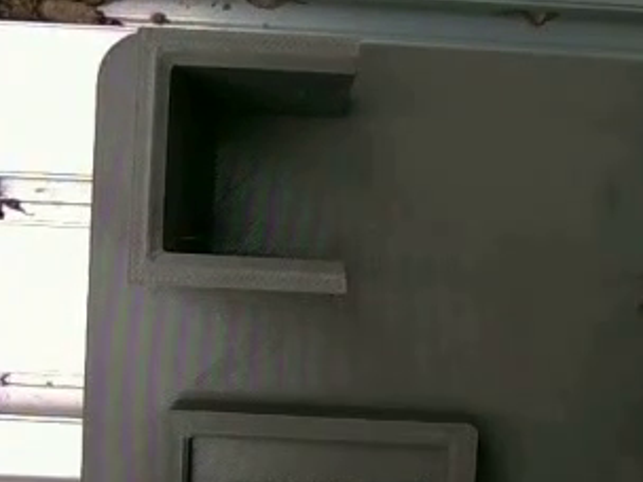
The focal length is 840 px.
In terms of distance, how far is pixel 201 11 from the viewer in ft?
0.575

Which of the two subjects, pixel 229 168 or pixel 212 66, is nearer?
pixel 212 66

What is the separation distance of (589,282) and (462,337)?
2.7 centimetres

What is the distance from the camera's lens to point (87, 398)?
0.537 ft

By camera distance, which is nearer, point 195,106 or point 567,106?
point 195,106

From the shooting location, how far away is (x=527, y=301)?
6.59 inches

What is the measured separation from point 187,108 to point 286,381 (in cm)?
5.7

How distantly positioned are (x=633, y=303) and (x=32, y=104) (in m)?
0.127

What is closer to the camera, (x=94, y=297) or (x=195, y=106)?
(x=195, y=106)

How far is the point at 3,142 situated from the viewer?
17.0 cm

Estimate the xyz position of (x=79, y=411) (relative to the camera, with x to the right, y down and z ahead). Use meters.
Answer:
(-0.050, 0.035, 0.171)

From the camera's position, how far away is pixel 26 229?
17.0 centimetres

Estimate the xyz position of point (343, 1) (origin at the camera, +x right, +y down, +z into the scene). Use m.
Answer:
(0.004, -0.049, 0.175)

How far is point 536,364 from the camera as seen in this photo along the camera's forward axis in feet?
0.549

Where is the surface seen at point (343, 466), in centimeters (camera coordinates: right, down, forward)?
(0.4, 4.3, 15.6)

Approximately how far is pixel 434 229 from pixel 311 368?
0.037 meters

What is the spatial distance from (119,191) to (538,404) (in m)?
0.093

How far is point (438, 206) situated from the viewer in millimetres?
167

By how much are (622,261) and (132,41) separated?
4.16 inches

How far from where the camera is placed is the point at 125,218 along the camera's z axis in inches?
6.48

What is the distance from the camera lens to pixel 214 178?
16.4 centimetres
